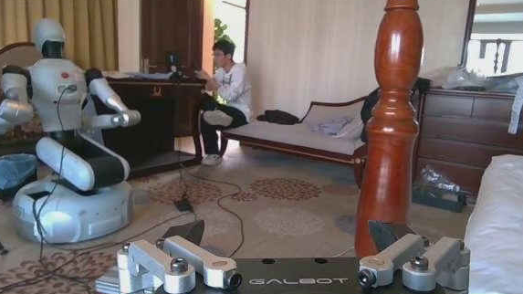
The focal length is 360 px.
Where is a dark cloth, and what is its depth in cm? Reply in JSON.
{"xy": [273, 116], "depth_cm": 408.1}
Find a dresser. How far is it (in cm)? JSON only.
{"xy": [464, 123], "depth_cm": 283.9}
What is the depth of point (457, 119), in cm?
286.2
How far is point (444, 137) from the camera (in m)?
2.929
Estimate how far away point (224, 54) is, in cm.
342.6
